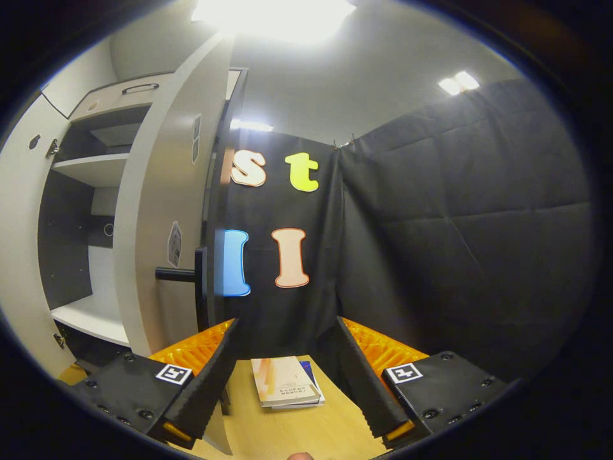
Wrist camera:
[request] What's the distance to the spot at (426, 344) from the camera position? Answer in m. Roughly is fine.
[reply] Around 0.53 meters.
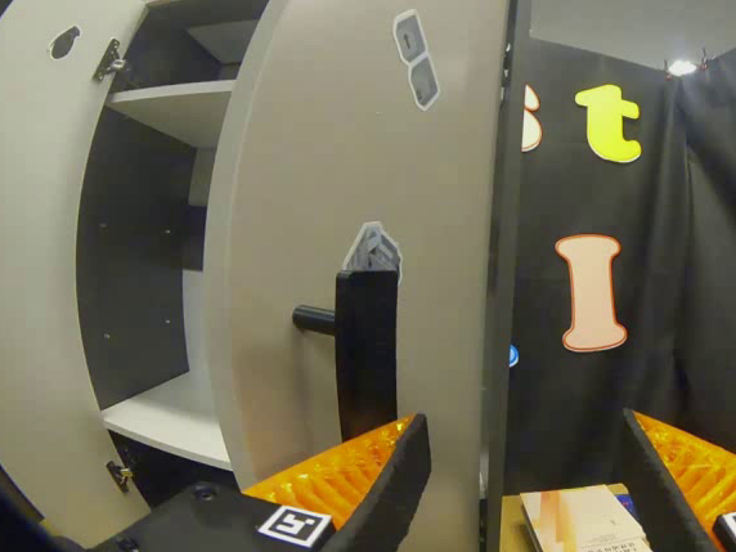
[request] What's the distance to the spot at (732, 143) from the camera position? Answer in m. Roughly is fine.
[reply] Around 0.61 meters.
